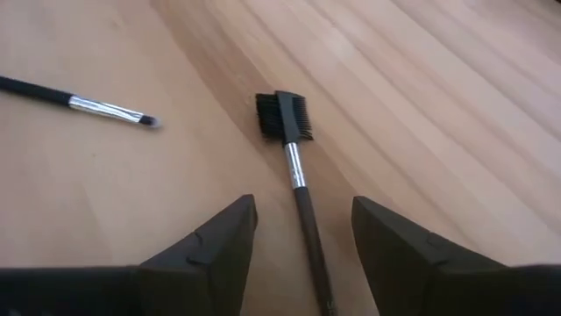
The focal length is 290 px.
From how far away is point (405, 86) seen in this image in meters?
0.148

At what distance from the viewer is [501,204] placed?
0.122m

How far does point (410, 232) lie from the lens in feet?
0.249

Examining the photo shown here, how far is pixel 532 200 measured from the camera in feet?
0.410

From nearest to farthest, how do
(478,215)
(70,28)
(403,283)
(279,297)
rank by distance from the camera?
(403,283) < (279,297) < (478,215) < (70,28)

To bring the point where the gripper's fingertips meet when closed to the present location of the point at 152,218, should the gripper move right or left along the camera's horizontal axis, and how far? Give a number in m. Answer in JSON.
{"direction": "left", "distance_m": 0.056}

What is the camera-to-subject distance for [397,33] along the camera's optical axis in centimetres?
16.7

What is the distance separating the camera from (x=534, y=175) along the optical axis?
0.131 meters

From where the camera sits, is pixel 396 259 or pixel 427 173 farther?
pixel 427 173

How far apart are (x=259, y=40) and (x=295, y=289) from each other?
0.121m

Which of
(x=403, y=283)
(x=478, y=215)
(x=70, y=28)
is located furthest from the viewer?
(x=70, y=28)

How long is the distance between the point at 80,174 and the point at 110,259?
3.6cm

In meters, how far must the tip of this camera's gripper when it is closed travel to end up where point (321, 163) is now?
0.022

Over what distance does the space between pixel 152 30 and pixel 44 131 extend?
7.0 centimetres

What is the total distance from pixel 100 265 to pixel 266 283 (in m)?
0.056

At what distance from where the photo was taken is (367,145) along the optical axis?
0.421 ft

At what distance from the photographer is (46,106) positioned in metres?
0.118

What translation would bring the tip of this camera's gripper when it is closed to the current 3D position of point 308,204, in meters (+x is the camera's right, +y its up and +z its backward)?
(0.001, 0.001, -0.001)

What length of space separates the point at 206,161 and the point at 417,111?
10.5 cm

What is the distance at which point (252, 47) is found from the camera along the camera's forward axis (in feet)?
0.484

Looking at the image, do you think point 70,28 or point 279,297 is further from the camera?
point 70,28

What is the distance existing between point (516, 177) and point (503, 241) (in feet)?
0.113

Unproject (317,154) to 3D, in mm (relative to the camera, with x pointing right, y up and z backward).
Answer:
(17, 2, -123)

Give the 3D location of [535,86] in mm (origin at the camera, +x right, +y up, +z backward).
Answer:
(146, 41, -160)

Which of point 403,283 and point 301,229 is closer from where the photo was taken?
point 403,283

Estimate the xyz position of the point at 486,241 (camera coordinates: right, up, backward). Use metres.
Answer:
(0.084, -0.033, -0.114)

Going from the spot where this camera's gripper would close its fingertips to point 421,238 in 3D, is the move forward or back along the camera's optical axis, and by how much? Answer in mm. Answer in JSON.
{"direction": "back", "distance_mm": 37}
